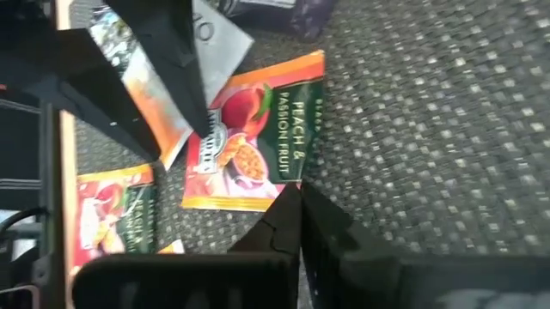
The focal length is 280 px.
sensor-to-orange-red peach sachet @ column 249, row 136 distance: 4.9 in
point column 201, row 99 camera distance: 4.9 in
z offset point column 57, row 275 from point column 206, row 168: 2.4 in
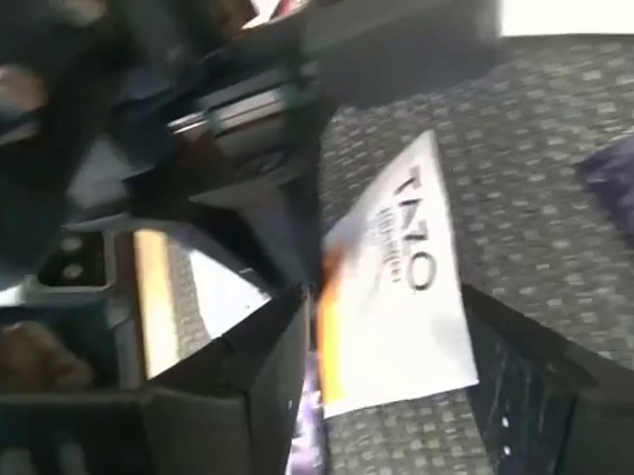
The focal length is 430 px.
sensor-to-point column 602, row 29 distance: 4.2 in
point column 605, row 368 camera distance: 2.5 in
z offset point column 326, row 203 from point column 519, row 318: 3.4 in
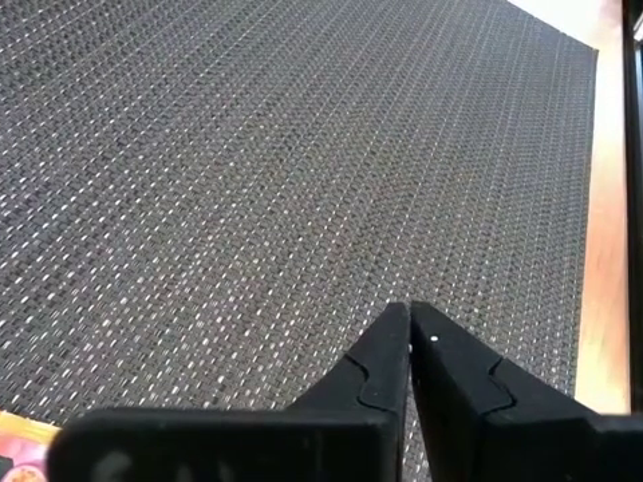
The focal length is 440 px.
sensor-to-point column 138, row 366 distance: 6.5 in
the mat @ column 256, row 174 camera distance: 9.0 in
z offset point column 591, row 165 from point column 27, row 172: 4.8 in
